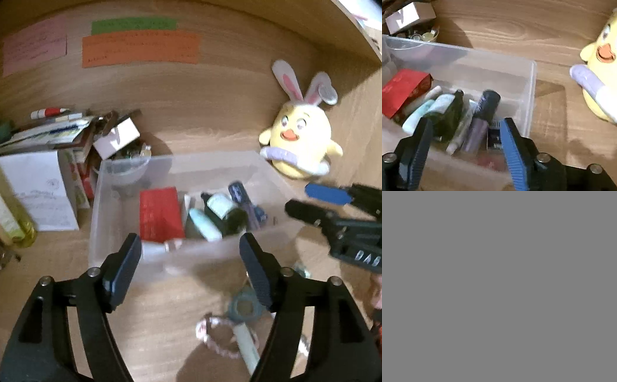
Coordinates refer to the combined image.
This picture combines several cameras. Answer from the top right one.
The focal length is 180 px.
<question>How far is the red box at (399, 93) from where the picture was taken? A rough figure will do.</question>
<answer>23 centimeters</answer>
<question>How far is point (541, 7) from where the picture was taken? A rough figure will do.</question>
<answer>30 centimeters</answer>
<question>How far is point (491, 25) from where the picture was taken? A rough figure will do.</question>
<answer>33 centimeters</answer>
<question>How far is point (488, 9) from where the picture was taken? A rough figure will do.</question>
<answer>31 centimeters</answer>
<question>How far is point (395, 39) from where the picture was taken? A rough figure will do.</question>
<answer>26 centimeters</answer>
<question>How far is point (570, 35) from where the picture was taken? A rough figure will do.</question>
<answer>32 centimeters</answer>
